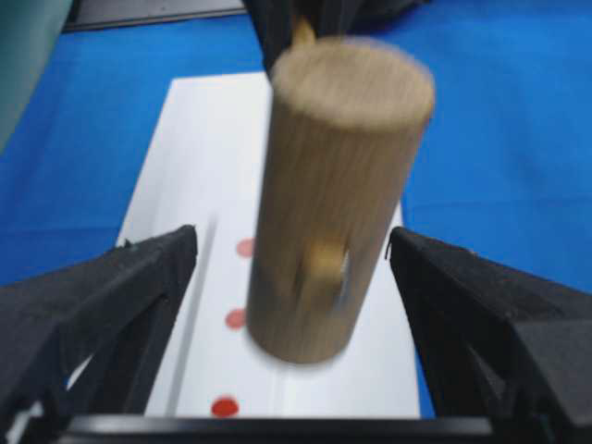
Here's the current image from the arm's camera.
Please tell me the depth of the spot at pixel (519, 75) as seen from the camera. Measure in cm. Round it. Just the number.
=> 57
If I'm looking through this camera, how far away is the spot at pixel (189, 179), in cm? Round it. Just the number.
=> 52
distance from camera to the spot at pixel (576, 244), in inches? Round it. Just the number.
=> 17
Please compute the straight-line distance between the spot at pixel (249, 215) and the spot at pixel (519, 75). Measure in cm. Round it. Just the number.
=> 31
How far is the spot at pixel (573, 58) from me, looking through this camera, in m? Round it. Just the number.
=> 0.58
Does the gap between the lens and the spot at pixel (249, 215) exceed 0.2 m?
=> yes
